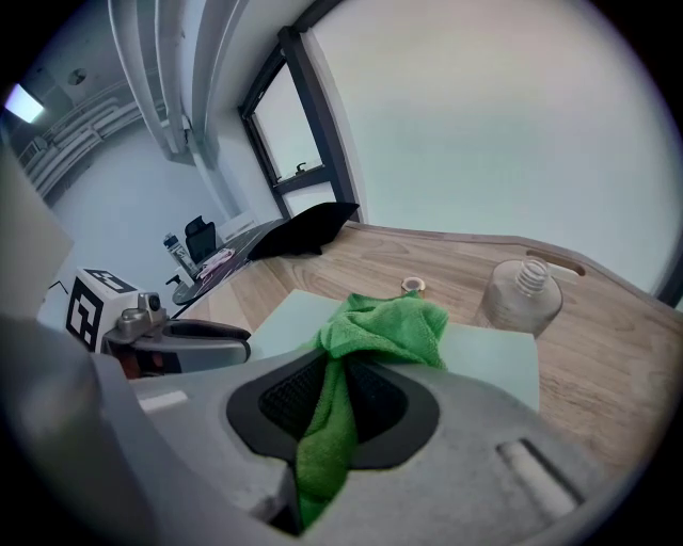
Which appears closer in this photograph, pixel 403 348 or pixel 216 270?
pixel 403 348

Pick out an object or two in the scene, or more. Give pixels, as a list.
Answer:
- clear bottle (520, 294)

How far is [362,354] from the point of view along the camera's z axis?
9.1cm

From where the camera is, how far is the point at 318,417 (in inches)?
3.24

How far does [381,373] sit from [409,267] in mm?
213

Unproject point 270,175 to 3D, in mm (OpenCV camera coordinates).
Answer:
(-624, -870, 1284)

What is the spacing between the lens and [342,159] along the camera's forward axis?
75.5 cm

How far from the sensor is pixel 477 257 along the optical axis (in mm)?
214

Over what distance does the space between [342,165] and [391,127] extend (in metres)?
0.319

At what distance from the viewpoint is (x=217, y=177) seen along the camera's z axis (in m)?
1.442

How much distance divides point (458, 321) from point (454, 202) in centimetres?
60.6

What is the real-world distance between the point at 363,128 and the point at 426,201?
44.4 centimetres

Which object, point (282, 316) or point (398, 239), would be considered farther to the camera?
point (398, 239)

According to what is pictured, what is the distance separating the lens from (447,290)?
0.629 feet

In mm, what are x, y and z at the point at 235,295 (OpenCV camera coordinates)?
(-250, 61, 349)

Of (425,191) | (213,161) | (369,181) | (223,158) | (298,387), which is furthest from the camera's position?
(213,161)

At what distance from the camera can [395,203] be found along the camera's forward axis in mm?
754

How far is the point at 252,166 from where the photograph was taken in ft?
3.916
